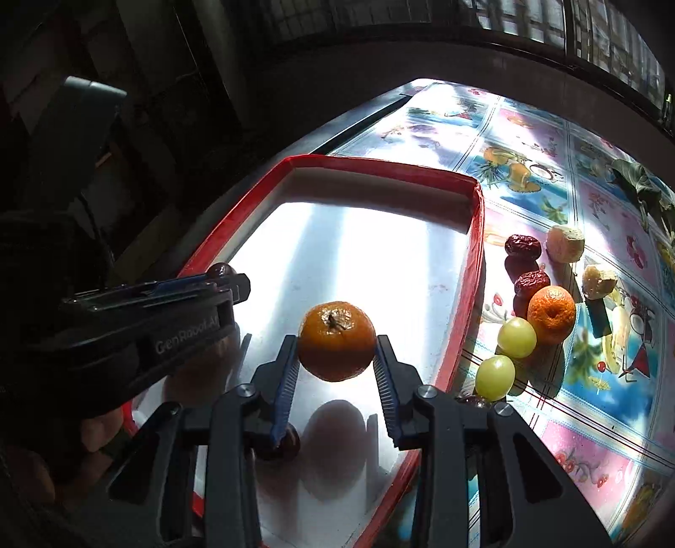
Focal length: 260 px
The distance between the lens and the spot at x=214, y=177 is 124 cm.
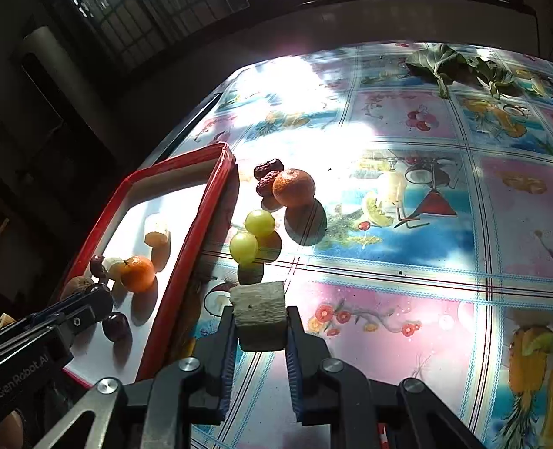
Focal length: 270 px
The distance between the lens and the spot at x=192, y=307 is 21 cm.
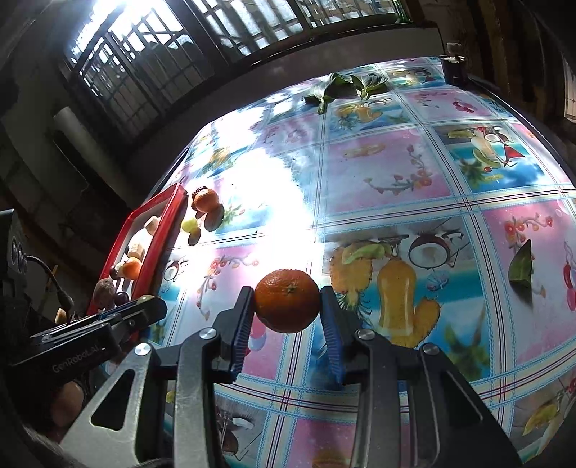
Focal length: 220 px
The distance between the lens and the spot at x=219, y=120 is 63 cm.
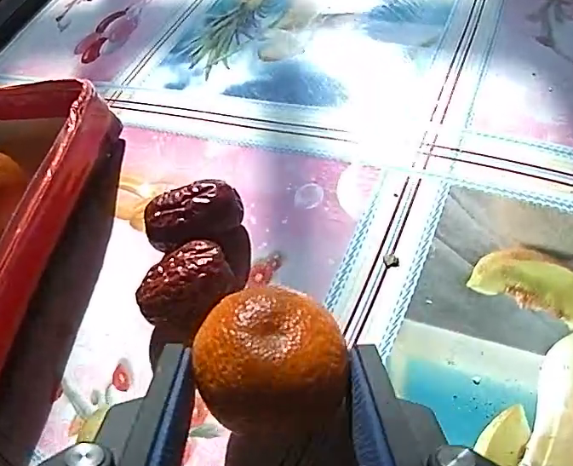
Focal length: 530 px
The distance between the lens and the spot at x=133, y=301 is 17 cm.
